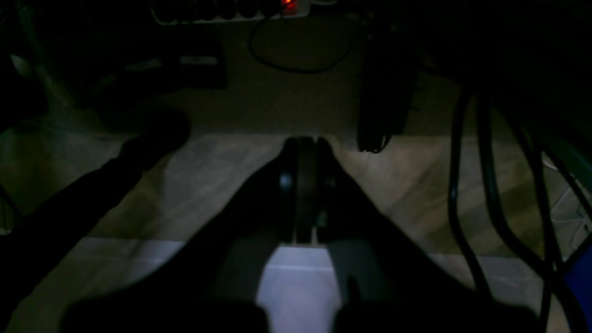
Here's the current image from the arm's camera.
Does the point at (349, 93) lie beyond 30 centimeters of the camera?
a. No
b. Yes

b.

